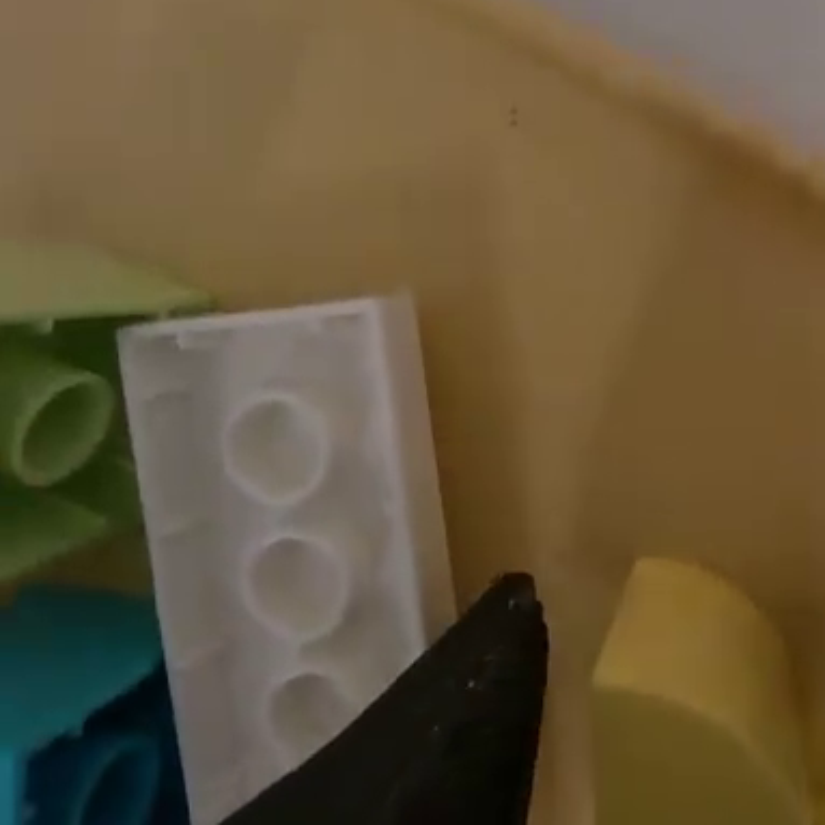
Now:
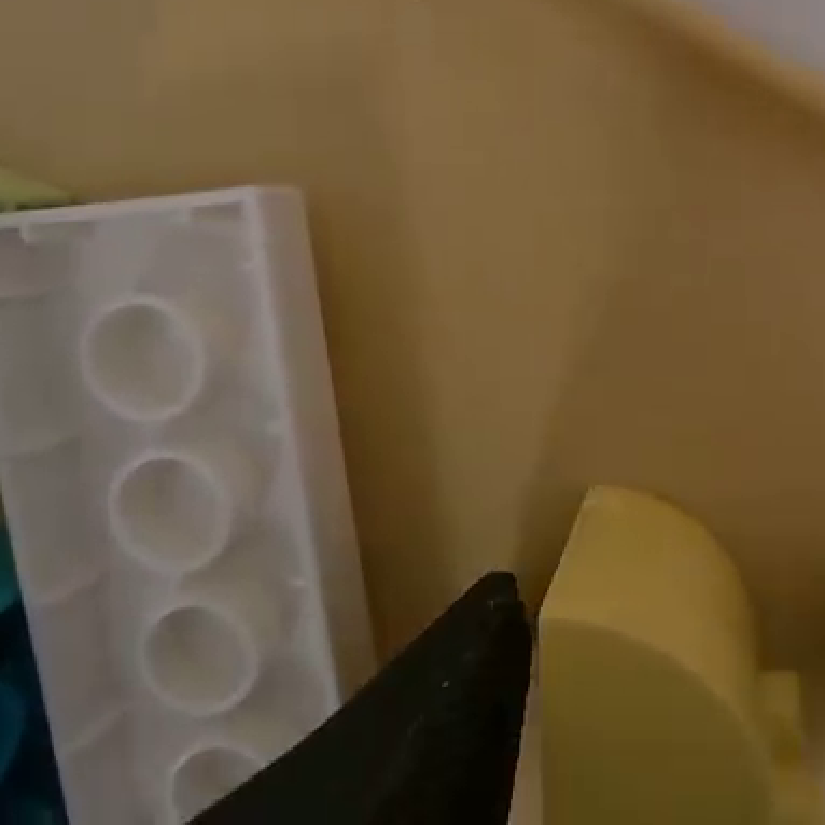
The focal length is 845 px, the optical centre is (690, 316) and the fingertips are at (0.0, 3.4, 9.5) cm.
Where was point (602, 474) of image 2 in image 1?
[650, 545]
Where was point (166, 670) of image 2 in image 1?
[287, 731]
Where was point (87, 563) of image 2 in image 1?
[220, 631]
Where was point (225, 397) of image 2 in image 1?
[345, 482]
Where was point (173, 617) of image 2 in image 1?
[295, 683]
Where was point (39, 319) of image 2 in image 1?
[188, 414]
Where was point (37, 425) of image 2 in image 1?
[184, 507]
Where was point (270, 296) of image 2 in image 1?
[388, 393]
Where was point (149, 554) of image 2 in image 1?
[274, 622]
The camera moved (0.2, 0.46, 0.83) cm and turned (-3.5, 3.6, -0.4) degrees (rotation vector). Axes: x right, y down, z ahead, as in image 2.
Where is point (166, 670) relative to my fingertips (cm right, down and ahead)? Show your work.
Same point in image 1: (287, 731)
Lens distortion: small
With the camera's turn undone = (287, 731) rotated by (3.5, -3.6, 0.4) degrees = (229, 678)
Shift in x = 229 - 166 = 63 px
Pixels from centre = 229 - 690 = -461 px
Depth = (focal length * move right - pixels from centre * move ahead) / shift = (845 * 0.2 - (-461) * 0.83) / 63 = (169 - (-382.63)) / 63 = 551.63 / 63 = 8.8 cm
Right of the camera = (x - centre x) * depth / focal length = (166 - 690) * 8.8 / 845 = -5.5 cm
Down from the camera = (y - centre y) * depth / focal length = (670 - 316) * 8.8 / 845 = 3.7 cm
From the fingertips = (right, down, depth) - fingertips = (-5.5, 3.7, 8.8) - (0.0, 3.4, 9.5) = (-5.5, 0.3, -0.7) cm
Is that point where the fingertips would close? no
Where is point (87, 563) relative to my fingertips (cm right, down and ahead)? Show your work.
Same point in image 1: (220, 631)
Lens distortion: small
With the camera's turn undone = (220, 631) rotated by (3.5, -3.6, 0.4) degrees = (157, 581)
Shift in x = 157 - 87 = 70 px
Pixels from centre = 157 - 690 = -533 px
Depth = (focal length * move right - pixels from centre * move ahead) / shift = (845 * 0.2 - (-533) * 0.83) / 70 = (169 - (-442.39)) / 70 = 611.39 / 70 = 8.7 cm
Right of the camera = (x - centre x) * depth / focal length = (87 - 690) * 8.7 / 845 = -6.2 cm
Down from the camera = (y - centre y) * depth / focal length = (563 - 316) * 8.7 / 845 = 2.5 cm
From the fingertips = (right, down, depth) - fingertips = (-6.2, 2.5, 8.7) - (0.0, 3.4, 9.5) = (-6.2, -0.9, -0.8) cm
Is that point where the fingertips would close? no
